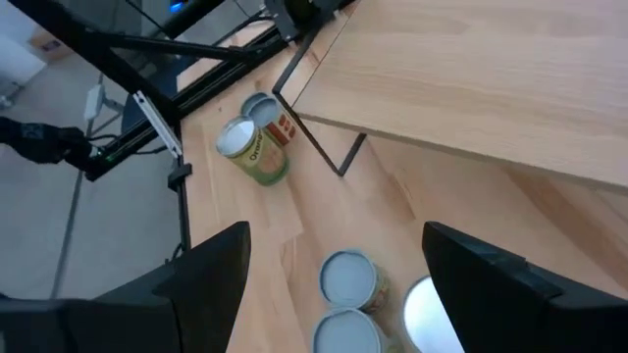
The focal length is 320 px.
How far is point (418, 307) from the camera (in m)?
0.246
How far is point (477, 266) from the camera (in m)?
0.078
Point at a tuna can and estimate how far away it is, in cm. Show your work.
Position in the image: (354, 284)
Edges: (320, 273), (389, 286)
Size in pixels = sqrt((389 - 320)^2 + (286 - 273)^2) = 70 px
Real size ≈ 7.5 cm
Depth = focal length * real size / size in pixels = 320 * 7.5 / 70 = 34.3 cm
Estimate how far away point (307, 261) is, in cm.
41.6
